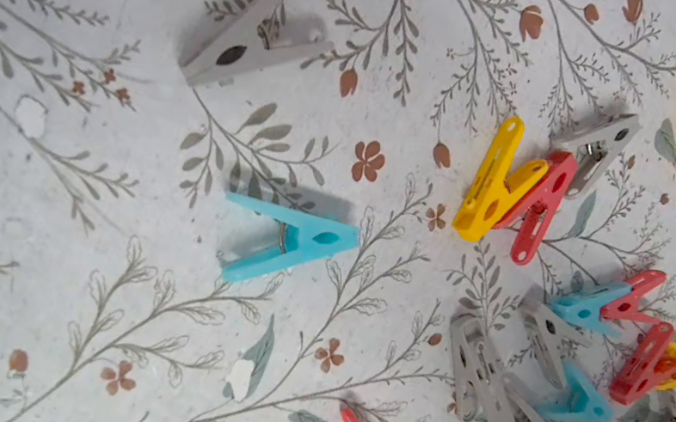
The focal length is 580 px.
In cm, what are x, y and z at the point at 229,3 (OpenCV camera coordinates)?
(-3.8, -6.7, 20.3)

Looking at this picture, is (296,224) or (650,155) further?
(650,155)

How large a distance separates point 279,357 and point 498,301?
12.1 cm

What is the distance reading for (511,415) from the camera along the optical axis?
0.877 feet

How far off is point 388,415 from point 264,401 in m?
0.065

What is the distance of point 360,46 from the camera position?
231mm

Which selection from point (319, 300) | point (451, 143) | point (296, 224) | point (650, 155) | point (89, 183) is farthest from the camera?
point (650, 155)

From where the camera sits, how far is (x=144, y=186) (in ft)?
0.650

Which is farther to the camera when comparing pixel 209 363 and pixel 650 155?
pixel 650 155

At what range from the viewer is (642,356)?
352mm

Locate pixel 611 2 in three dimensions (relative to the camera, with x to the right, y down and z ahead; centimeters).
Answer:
(13.9, -9.9, 29.8)

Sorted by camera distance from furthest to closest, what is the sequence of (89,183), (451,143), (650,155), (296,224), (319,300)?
(650,155) > (451,143) > (319,300) > (296,224) > (89,183)

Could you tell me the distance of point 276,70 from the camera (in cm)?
21.6

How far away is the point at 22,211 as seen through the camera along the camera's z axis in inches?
7.13

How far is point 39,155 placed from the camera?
181 mm

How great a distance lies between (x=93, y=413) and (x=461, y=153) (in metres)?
0.181

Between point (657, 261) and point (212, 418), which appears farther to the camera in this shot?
point (657, 261)

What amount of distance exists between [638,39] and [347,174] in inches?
7.41

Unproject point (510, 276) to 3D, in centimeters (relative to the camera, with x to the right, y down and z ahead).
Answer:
(8.7, 3.2, 29.3)

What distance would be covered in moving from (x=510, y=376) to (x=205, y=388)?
16.7 cm

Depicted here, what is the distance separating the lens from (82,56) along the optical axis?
18.3cm

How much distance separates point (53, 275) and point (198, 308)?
50 millimetres

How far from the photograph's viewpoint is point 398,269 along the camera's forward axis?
25.7 cm
